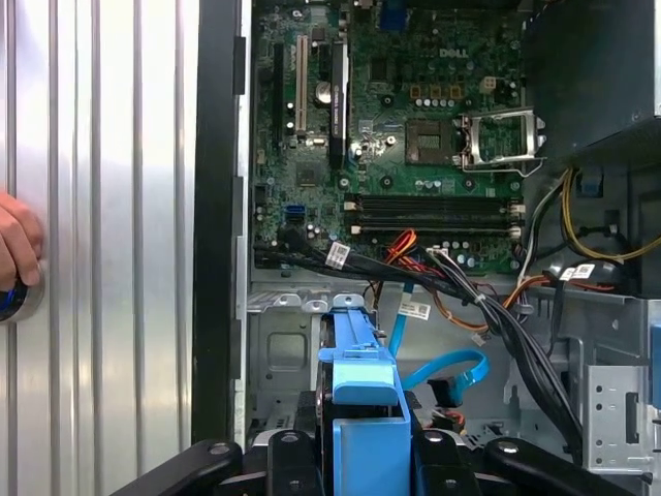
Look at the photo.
Prompt: Could you estimate how far point x=134, y=222 is from the camera, in inches? Leave out the unit.
Response: 15.1

Prompt: Could you estimate how far point x=233, y=384 is from the camera, in inches? Leave out the unit.
Response: 8.5

Prompt: Could you estimate how far point x=153, y=85 is from the camera, in inches? Leave out the unit.
Response: 15.2

Prompt: Could you estimate how far point x=276, y=446 is from the camera, in inches? Leave out the unit.
Response: 4.2

Prompt: Could you estimate how far point x=591, y=160 is from the camera, in inches? Leave out the unit.
Response: 13.2

